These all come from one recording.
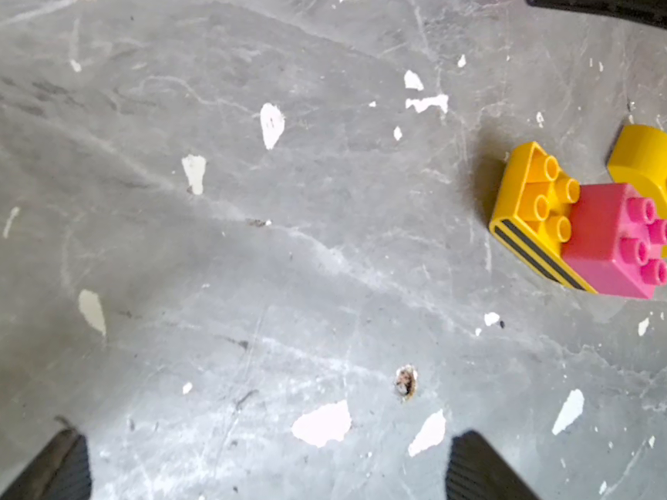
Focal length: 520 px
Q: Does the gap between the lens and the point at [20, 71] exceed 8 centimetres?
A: Yes.
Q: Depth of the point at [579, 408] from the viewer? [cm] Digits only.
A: 26.3
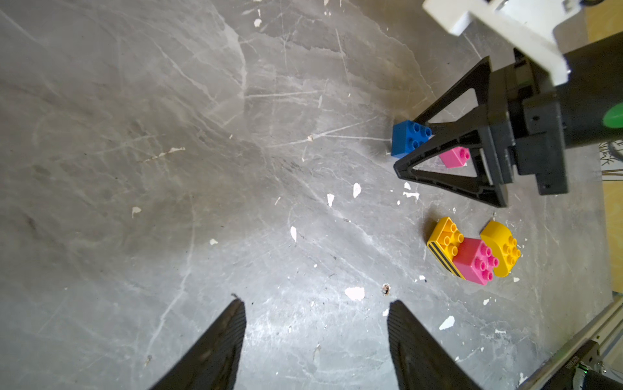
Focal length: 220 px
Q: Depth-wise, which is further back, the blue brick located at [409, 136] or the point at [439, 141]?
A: blue brick located at [409, 136]
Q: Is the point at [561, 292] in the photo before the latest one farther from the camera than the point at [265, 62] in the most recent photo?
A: Yes.
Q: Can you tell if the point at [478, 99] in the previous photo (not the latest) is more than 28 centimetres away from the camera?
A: No.
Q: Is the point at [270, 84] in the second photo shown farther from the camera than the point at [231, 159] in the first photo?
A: Yes.
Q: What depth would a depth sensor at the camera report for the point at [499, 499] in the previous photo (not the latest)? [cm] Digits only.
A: 8.6
